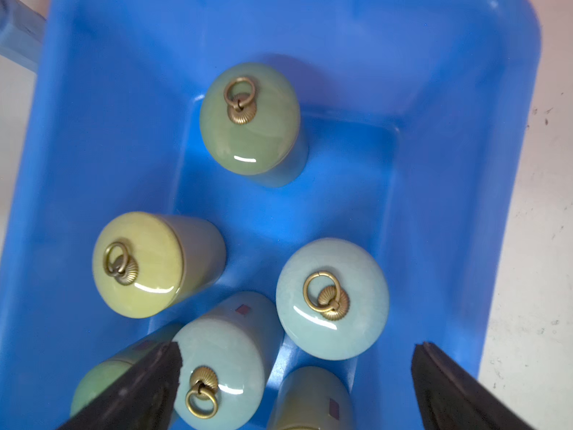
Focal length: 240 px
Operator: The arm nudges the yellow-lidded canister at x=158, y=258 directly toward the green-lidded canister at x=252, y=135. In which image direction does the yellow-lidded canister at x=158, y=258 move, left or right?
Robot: Right
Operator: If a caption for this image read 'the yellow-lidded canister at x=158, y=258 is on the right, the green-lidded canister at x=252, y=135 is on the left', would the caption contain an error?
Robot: Yes
